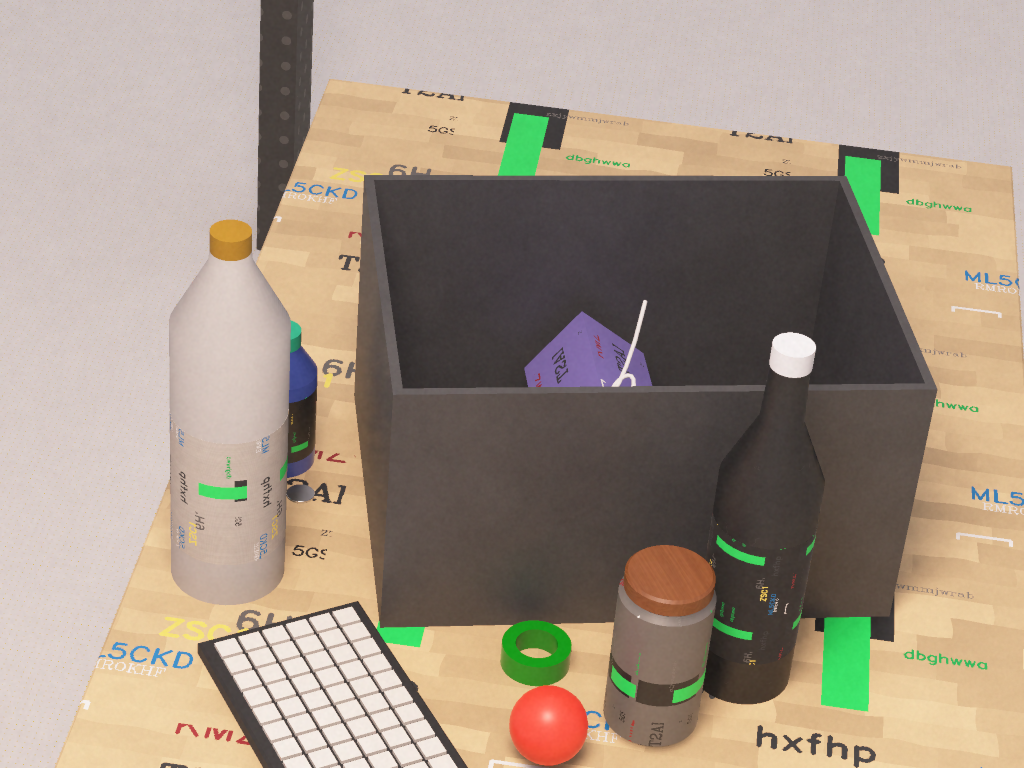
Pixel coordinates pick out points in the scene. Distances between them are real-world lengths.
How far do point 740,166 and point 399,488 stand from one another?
803 millimetres

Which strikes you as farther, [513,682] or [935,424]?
[935,424]

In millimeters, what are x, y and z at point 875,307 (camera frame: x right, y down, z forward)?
(285, -60, 1972)

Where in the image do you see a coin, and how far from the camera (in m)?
(300, 493), 2.036 m

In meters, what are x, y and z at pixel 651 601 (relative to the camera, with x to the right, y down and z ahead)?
(0.097, 0.151, 1.749)

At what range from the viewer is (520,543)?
1881 mm

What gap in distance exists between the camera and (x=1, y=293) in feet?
12.524

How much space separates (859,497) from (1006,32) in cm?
304.7

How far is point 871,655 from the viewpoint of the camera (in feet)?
6.329

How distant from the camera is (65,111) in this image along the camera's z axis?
14.015 ft

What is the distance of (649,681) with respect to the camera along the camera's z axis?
1.786 metres

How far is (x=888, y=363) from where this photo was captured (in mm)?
1938

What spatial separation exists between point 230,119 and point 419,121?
1.801 meters

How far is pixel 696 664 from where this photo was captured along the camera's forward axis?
5.867 feet

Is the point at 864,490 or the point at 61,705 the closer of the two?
the point at 864,490

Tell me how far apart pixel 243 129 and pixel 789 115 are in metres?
0.964

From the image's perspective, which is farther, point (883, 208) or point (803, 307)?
point (883, 208)

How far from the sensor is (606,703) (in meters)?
1.834
